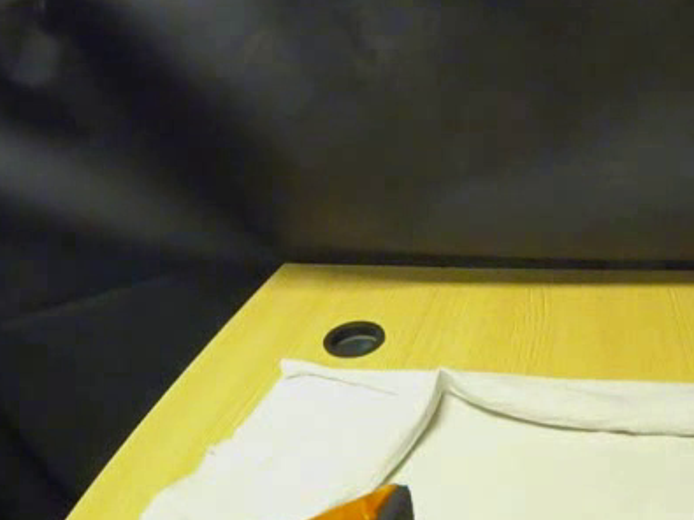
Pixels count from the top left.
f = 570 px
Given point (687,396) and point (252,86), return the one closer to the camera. Point (687,396)
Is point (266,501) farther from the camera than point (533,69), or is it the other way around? Point (533,69)
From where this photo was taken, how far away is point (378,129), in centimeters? 50.4 cm
